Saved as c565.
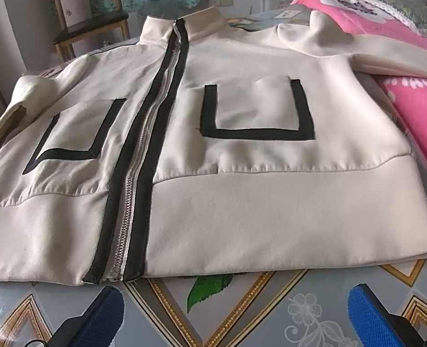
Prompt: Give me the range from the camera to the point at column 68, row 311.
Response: 16.1 cm.

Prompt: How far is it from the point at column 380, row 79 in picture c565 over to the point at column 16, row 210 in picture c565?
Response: Looks like 48.0 cm.

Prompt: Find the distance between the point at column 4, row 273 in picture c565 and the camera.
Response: Its depth is about 18.0 cm.

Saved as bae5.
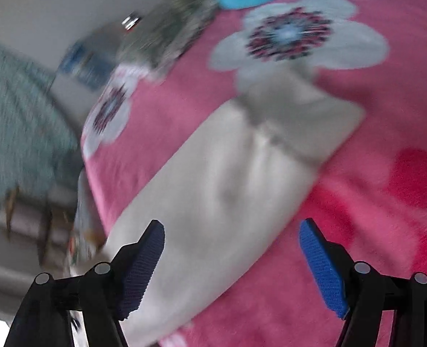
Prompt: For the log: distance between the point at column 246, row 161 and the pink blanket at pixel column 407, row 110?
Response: Approximately 14.3 cm.

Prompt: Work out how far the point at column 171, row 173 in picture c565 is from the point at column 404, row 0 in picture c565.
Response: Estimated: 92.3 cm.

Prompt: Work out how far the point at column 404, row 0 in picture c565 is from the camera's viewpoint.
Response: It's roughly 60.3 cm from the lens.

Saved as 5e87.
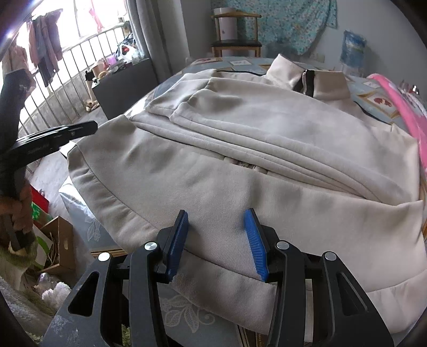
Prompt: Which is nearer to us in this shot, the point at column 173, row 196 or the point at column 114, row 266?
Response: The nearer one is the point at column 114, row 266.

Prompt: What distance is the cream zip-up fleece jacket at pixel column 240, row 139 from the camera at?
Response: Roughly 16.1 cm from the viewpoint.

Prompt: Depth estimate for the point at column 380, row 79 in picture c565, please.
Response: I'd say 33.5 cm.

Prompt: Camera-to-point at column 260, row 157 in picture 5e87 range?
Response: It's about 14.9 cm away.

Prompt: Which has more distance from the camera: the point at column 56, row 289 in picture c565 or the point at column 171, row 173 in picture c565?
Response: Farther: the point at column 171, row 173 in picture c565

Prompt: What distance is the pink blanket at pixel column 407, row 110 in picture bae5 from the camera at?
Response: The camera is 12.0 cm from the pink blanket at pixel column 407, row 110 in picture bae5.

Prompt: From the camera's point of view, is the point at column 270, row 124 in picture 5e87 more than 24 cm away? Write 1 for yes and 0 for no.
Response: 0

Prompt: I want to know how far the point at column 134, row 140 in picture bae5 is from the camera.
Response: Approximately 32.0 cm.

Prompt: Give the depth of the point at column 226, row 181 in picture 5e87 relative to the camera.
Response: It's about 14.1 cm away.

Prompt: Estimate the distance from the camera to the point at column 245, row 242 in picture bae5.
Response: Approximately 15.5 cm.

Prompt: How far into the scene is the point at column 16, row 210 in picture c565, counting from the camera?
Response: It's 22.6 cm away.

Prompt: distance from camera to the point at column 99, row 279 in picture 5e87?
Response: 4.8 cm from the camera.

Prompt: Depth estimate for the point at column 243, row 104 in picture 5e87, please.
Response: Estimated at 22.1 cm.

